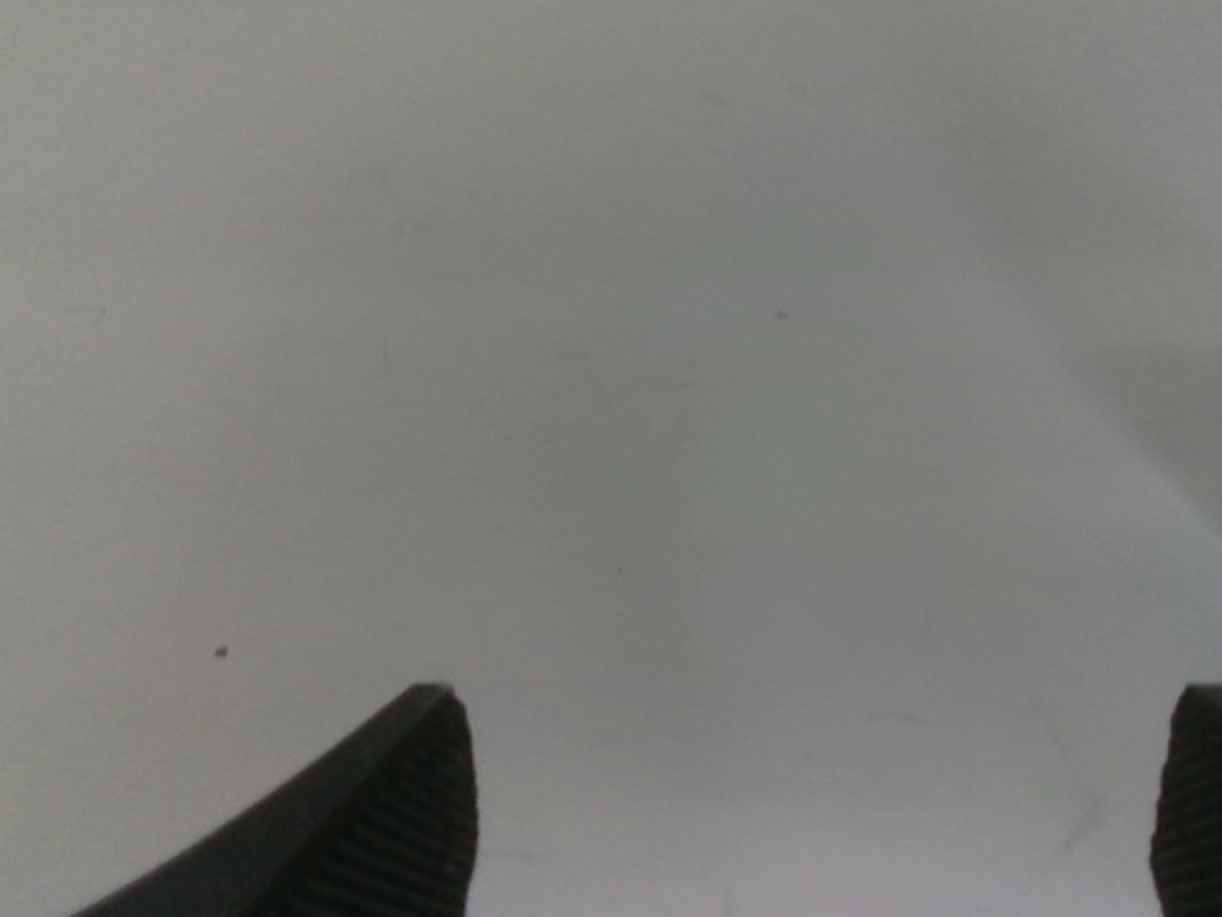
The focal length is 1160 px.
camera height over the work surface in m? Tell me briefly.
The lens's height over the work surface is 0.258 meters.

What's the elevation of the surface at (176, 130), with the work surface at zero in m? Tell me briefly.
The surface at (176, 130) is 0.000 meters above the work surface.

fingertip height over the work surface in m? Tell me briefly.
The tool tip's height over the work surface is 0.147 meters.

